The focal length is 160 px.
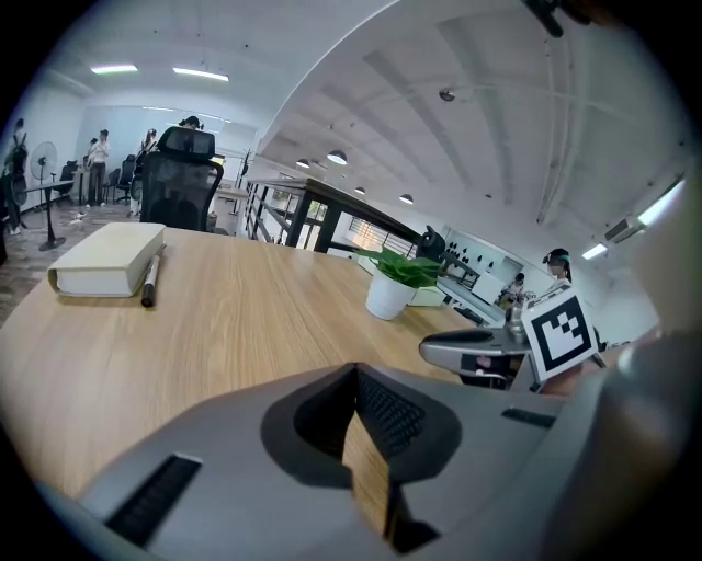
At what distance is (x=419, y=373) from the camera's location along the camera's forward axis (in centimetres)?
23.9

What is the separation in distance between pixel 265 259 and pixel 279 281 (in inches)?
4.39

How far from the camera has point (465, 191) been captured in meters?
4.193

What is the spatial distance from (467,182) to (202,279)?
583.0cm

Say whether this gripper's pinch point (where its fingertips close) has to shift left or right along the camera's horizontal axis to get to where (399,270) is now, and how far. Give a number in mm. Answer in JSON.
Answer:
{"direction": "right", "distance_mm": 88}

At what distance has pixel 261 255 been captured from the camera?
41.1 cm

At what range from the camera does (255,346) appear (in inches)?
6.95

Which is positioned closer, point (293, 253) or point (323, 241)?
point (293, 253)

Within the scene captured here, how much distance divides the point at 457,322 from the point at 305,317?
56.1 cm

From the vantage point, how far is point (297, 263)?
461 millimetres

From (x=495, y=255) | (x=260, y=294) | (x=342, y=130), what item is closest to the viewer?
(x=260, y=294)

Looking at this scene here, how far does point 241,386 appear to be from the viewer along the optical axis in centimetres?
12.8

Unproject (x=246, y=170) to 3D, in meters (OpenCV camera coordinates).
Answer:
(-2.667, -2.841, 3.376)

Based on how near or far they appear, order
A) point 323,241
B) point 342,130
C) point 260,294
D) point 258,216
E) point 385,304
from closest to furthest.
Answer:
point 260,294, point 385,304, point 323,241, point 258,216, point 342,130

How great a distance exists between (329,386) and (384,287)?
27.1 centimetres

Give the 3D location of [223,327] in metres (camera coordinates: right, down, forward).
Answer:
(-0.162, 0.060, 0.178)

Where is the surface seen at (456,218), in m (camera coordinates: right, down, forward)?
(3.417, -1.995, 4.595)

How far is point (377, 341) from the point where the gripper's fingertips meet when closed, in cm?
18.3

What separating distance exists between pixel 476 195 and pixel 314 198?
18.833 feet

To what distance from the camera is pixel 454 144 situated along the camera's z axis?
2.660 meters

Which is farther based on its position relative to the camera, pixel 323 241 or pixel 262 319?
pixel 323 241

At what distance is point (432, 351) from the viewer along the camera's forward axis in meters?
0.182

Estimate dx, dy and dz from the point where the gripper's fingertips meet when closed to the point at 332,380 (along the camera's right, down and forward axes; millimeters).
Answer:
(-17, 0, -29)

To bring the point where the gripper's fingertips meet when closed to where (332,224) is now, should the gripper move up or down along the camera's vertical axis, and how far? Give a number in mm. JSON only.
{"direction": "up", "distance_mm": 313}

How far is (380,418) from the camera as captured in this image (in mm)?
69

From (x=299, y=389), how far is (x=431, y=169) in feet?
18.765

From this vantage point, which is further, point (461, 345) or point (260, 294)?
point (260, 294)
